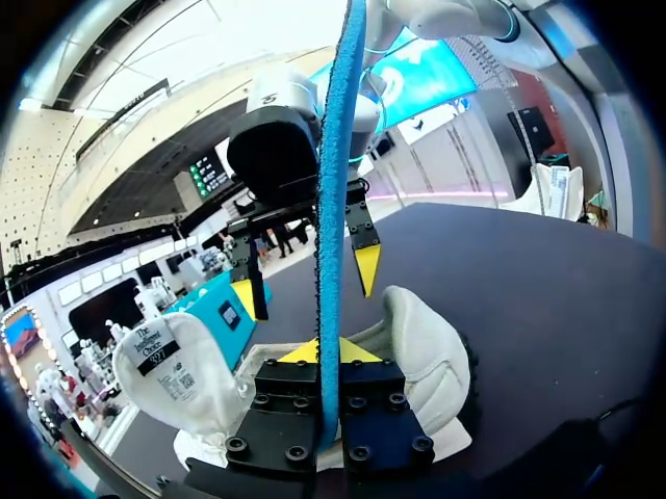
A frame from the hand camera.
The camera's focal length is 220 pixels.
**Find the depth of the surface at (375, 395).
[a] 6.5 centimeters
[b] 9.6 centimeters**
[a] 6.5 centimeters

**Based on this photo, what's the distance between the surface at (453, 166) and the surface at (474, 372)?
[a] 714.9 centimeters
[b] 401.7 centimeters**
[b] 401.7 centimeters

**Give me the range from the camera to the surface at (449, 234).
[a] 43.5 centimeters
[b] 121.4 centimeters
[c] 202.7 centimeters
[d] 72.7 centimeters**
[a] 43.5 centimeters

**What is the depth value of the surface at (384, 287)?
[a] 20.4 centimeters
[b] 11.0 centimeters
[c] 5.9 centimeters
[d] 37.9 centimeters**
[d] 37.9 centimeters

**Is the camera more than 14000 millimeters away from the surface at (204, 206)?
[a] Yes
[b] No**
[b] No

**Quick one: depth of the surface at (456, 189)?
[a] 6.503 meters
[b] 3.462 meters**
[b] 3.462 meters

